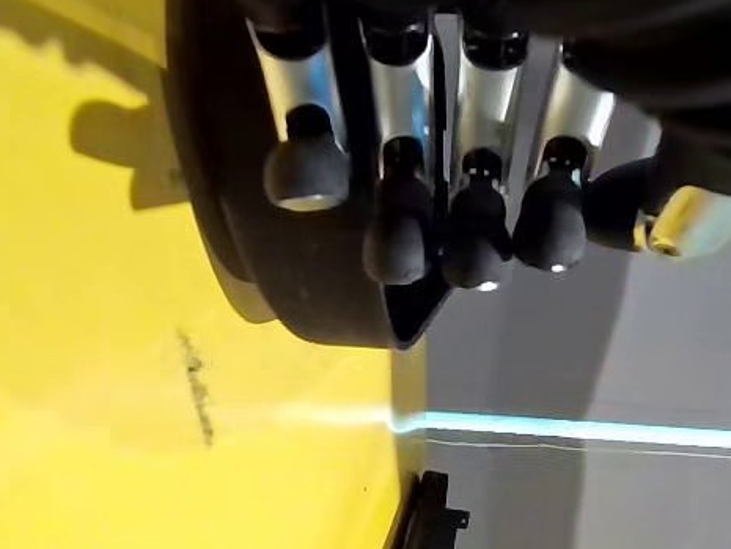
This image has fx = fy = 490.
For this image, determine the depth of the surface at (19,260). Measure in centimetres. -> 10
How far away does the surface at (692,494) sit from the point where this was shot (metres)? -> 0.70
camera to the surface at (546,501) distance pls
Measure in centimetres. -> 75
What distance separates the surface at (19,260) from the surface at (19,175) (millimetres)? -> 16
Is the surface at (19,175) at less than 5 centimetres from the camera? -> No
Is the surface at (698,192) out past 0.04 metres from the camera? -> Yes
